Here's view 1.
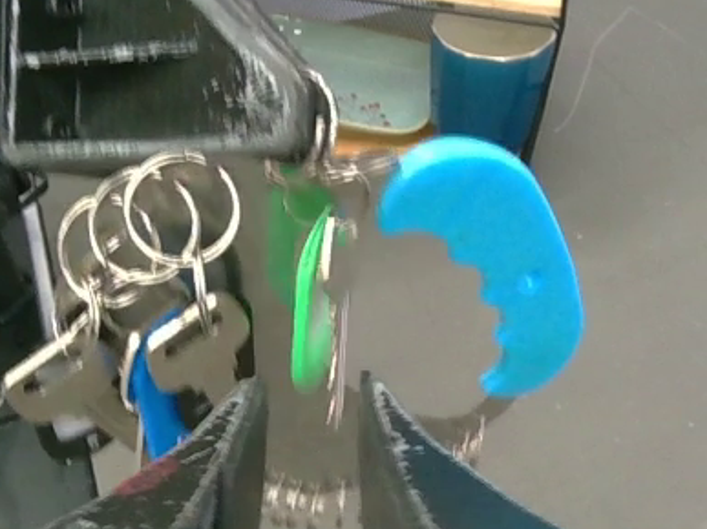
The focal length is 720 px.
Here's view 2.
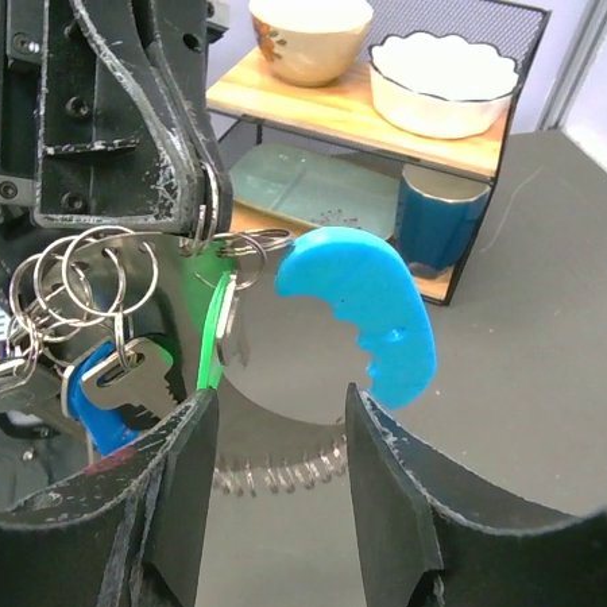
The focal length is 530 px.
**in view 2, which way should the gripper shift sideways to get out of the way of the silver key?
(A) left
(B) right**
(B) right

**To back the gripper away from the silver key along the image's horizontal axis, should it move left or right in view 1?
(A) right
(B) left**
(A) right

